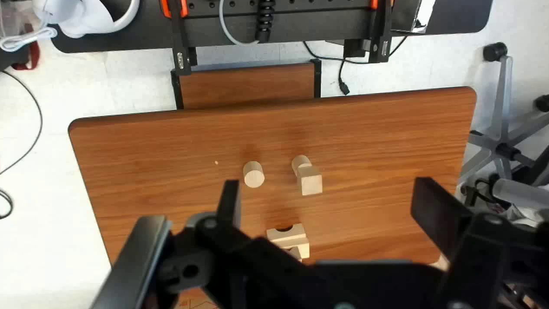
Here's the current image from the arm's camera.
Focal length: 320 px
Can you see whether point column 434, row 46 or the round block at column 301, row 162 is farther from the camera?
Farther: point column 434, row 46
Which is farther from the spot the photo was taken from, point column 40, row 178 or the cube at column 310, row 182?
Point column 40, row 178 is further away.
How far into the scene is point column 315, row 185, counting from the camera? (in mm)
Depth: 441 millimetres.
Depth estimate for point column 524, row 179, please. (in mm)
It's 1191 millimetres away.
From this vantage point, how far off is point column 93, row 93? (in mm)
1132 millimetres.
